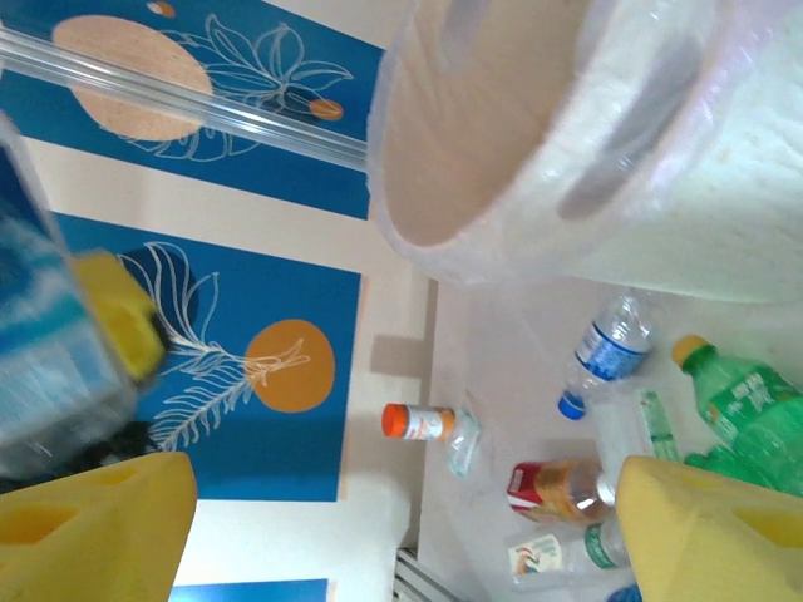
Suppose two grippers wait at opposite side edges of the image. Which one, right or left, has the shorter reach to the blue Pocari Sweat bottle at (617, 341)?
right
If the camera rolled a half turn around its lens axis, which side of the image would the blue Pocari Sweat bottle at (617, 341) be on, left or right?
left
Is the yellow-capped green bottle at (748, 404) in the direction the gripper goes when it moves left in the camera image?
no
